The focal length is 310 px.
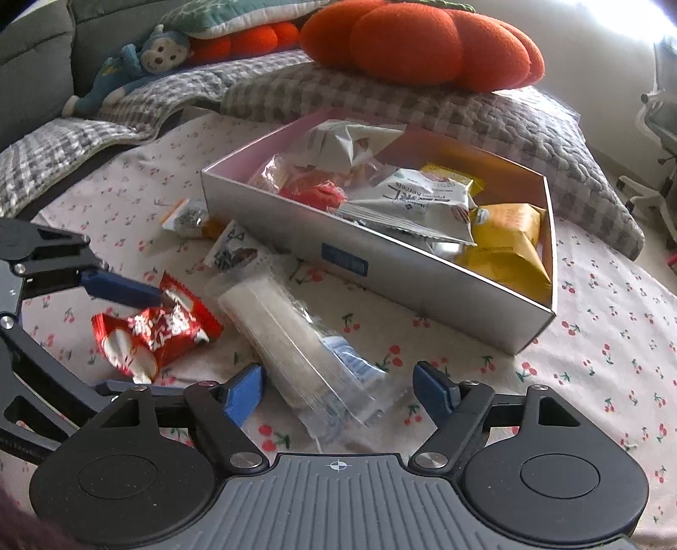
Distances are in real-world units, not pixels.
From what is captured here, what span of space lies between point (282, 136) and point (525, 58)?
32.6 cm

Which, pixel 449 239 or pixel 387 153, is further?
pixel 387 153

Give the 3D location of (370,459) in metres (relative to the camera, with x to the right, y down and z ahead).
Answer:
(0.006, 0.034, 0.058)

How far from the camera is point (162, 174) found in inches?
12.40

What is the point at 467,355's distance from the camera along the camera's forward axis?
17.5 centimetres

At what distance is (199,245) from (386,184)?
0.15 meters

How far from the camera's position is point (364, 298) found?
199 millimetres

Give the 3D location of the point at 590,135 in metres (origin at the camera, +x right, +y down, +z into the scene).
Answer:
(1.624, -1.016, 1.366)

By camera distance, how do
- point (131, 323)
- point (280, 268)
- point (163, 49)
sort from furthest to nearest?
point (163, 49)
point (280, 268)
point (131, 323)

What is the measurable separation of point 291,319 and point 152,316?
0.260ft

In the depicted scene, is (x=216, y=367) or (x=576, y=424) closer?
(x=576, y=424)

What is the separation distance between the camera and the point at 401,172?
203mm

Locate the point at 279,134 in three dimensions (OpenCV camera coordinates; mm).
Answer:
(-57, -149, 270)

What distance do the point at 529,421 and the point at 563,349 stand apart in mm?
159

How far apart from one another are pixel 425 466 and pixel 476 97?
0.44m

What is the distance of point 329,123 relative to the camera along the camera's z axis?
254 mm

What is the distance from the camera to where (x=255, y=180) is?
22.3cm

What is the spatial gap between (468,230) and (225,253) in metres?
0.16

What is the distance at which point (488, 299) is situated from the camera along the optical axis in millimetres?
157

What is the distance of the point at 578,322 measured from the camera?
0.20 m

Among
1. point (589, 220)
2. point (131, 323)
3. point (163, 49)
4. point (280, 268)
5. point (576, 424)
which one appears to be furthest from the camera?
point (163, 49)

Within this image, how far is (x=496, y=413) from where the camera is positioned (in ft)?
0.26
